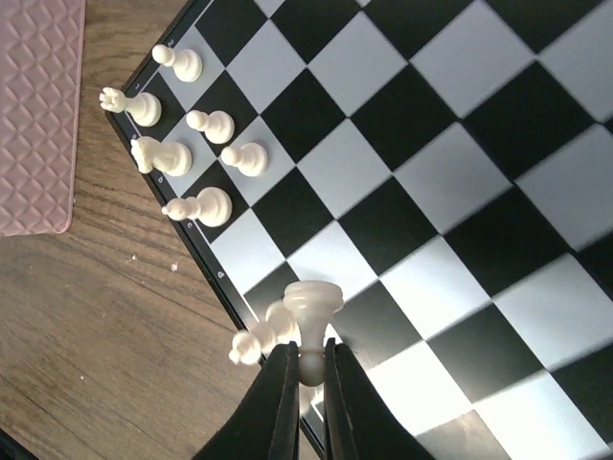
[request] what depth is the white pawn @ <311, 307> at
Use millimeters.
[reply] 94 millimeters.
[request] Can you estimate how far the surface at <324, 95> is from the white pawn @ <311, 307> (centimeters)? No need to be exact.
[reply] 11 centimeters.
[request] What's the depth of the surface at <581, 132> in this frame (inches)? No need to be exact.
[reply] 5 inches.
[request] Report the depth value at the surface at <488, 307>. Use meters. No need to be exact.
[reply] 0.14 meters.
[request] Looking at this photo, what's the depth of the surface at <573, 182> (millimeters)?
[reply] 131 millimeters.
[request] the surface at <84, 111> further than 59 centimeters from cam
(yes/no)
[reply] No.
